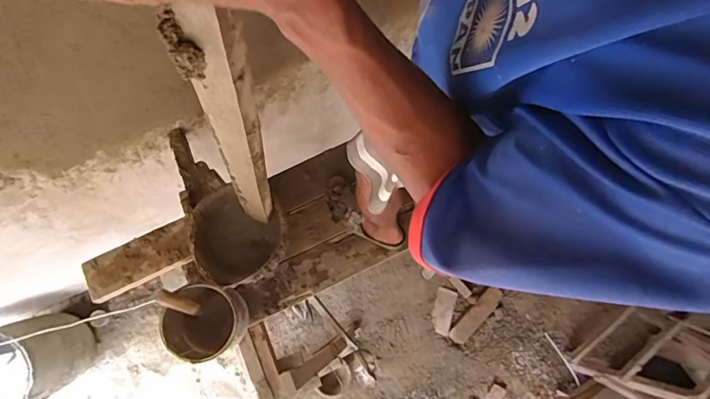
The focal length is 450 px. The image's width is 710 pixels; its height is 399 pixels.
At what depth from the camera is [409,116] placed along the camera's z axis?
12.71 inches

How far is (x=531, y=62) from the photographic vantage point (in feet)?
0.806

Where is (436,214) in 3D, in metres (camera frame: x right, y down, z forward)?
(0.056, 0.010, 0.330)

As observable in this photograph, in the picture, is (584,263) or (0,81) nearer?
(584,263)

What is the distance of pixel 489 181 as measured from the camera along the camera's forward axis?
11.86 inches

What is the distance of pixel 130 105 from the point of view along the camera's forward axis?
1144mm

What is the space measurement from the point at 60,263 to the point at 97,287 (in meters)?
1.202

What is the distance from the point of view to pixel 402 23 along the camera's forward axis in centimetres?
155.0

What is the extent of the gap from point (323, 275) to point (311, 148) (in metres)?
1.218

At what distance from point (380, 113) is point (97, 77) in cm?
92.0

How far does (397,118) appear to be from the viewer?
1.059 ft

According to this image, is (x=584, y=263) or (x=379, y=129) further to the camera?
(x=379, y=129)

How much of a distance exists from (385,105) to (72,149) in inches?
47.21

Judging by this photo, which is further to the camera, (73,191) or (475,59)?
(73,191)

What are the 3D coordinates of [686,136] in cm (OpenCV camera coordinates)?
(11.7, -2.2, 17.0)

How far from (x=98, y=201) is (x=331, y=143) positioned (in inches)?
46.92

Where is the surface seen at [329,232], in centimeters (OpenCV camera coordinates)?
(-7.7, 9.5, 130.6)

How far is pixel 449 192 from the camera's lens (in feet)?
1.088

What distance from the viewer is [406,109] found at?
320mm

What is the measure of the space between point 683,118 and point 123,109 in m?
1.235

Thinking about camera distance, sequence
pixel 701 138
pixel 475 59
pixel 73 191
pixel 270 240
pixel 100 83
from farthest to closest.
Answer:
pixel 73 191, pixel 270 240, pixel 100 83, pixel 475 59, pixel 701 138

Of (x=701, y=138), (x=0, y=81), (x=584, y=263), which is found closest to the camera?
(x=701, y=138)

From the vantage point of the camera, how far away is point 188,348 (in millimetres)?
1104
